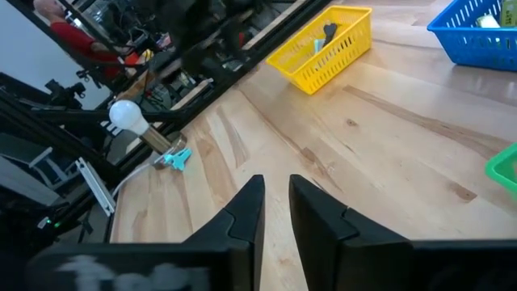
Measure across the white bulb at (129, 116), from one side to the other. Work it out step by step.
Actual size ≈ 5.5 cm
Opposite edges: (125, 129), (135, 103)
Size in the image = √((135 − 125)² + (129 − 103)²) = 28 px
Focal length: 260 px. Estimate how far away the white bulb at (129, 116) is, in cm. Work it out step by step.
Distance from the camera = focal length × actual size ÷ size in the image = 260 × 5.5 ÷ 28 = 51.1 cm
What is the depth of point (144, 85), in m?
1.61
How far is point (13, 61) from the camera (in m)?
2.40
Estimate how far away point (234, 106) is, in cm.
55.7
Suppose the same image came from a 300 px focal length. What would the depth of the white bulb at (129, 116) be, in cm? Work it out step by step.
Distance from the camera = focal length × actual size ÷ size in the image = 300 × 5.5 ÷ 28 = 58.9 cm
